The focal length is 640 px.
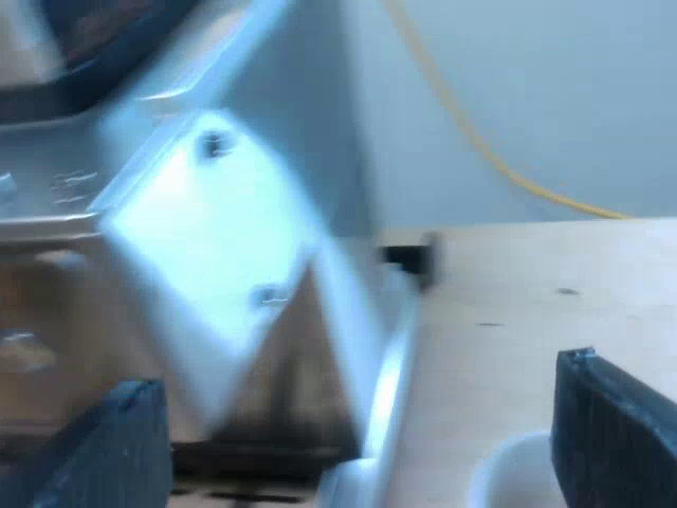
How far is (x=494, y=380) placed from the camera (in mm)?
512

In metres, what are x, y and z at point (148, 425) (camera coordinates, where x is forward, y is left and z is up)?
(0.098, 0.030, -0.024)

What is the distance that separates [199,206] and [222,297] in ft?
0.12

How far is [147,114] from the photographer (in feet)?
0.75

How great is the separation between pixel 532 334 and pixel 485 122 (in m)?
0.36

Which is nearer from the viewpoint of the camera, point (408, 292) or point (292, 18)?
point (292, 18)

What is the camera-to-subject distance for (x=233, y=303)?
24.6 cm

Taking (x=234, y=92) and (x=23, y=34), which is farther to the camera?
(x=234, y=92)

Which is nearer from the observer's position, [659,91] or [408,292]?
[408,292]

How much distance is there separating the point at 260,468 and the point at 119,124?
27.1 cm

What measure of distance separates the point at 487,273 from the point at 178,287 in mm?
434

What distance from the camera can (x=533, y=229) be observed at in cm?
64.5

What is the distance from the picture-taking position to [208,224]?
23.2 cm

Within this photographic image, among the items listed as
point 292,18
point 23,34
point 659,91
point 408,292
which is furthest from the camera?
point 659,91

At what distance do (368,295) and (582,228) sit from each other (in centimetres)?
31.1

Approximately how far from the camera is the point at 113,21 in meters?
0.25

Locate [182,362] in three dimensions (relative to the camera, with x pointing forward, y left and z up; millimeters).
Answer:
(222, 57, -33)

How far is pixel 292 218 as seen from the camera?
29.7cm

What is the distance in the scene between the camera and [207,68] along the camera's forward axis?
0.24 metres

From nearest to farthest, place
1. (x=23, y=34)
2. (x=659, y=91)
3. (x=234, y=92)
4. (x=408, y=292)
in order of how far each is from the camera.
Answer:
(x=23, y=34), (x=234, y=92), (x=408, y=292), (x=659, y=91)

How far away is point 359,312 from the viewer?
0.40 metres

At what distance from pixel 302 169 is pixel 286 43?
5.6 centimetres

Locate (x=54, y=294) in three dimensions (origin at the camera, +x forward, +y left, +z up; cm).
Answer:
(20.7, 9.3, -0.9)
